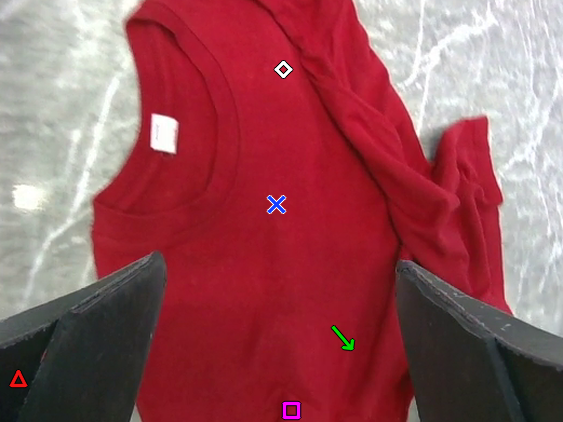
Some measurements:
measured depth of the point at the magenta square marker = 34.7cm.
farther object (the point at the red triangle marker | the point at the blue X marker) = The point at the blue X marker.
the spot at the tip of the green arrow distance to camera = 38.4cm.
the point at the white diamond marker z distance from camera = 38.2cm.
